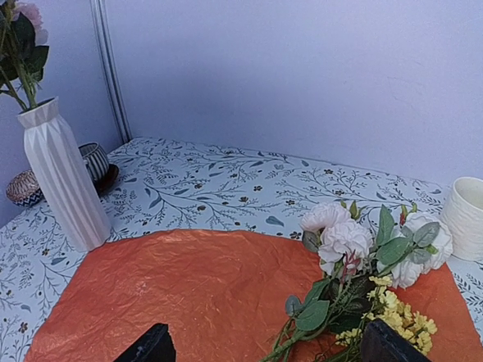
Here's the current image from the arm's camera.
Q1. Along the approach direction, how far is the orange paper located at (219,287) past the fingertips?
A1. 17 cm.

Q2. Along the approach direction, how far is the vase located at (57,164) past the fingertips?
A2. 24 cm.

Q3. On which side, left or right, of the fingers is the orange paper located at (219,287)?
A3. Left.

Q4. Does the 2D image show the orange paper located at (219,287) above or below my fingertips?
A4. Above.

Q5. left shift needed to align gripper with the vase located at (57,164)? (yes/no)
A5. Yes.

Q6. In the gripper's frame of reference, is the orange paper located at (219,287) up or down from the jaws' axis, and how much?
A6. 14 cm down.

